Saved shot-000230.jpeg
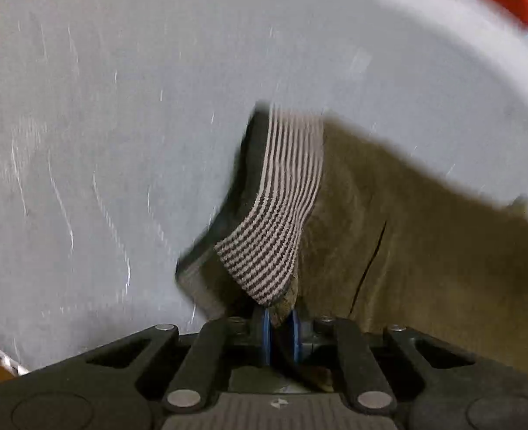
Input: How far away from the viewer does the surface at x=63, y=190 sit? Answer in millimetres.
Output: 201 mm.
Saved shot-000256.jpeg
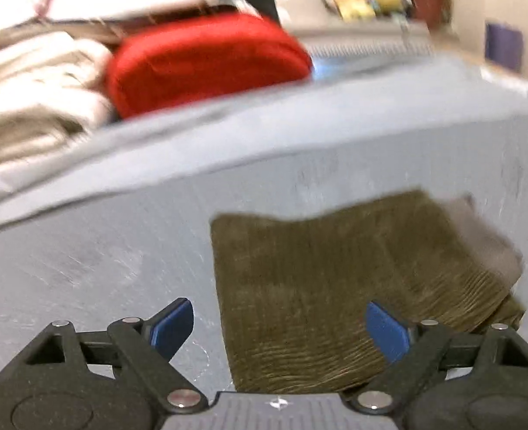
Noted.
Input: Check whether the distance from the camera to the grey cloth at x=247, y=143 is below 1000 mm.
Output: Yes
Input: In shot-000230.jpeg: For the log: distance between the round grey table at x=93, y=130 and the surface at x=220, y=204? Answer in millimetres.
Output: Around 117 mm, point to point.
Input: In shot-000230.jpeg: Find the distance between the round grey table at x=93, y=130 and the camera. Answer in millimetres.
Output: Roughly 221 mm.
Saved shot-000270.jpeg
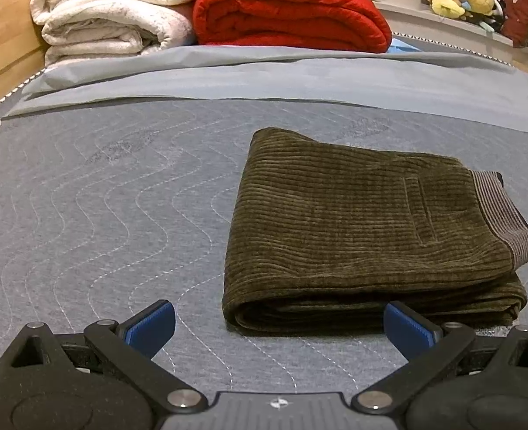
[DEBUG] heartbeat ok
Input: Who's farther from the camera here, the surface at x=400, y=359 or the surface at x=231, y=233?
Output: The surface at x=231, y=233 is farther.
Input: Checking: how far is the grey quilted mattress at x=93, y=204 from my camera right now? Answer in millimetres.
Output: Around 409 mm.
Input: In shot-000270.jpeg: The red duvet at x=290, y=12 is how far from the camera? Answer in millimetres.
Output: The red duvet at x=290, y=12 sits about 753 mm away.
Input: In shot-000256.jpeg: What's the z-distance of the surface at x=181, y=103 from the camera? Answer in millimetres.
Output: It's roughly 846 mm from the lens.
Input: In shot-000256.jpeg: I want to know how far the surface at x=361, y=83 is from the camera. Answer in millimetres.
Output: Looks like 882 mm.
